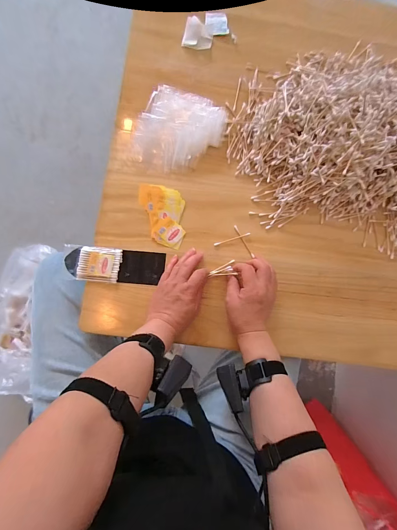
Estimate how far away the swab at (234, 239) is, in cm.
52.3
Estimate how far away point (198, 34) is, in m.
0.543
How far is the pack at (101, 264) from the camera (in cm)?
49.6
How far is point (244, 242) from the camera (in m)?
0.521
